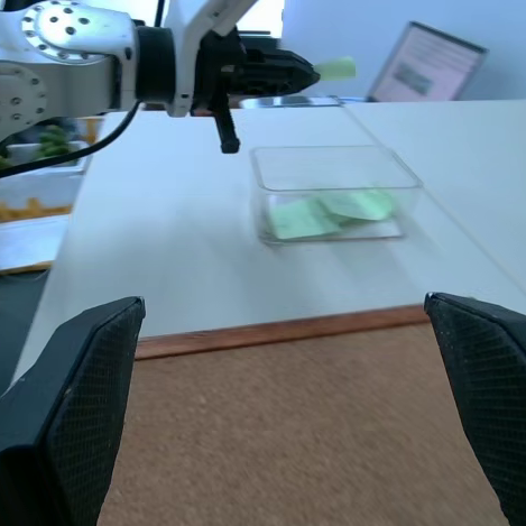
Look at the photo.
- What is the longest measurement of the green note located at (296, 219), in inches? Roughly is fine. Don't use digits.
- two inches
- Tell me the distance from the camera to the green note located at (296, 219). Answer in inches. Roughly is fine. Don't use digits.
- seventeen inches
